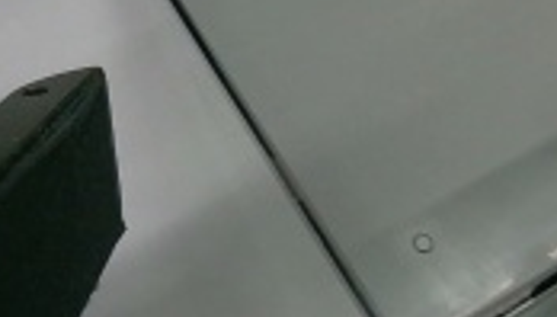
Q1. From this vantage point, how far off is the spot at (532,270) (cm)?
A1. 14.5 cm

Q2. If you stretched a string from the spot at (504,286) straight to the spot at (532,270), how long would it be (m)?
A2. 0.008 m

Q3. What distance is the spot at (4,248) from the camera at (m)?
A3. 0.075 m

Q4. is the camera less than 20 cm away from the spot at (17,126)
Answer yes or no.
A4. yes

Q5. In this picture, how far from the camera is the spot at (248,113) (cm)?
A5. 14.3 cm

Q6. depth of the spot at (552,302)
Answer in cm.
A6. 9.6 cm

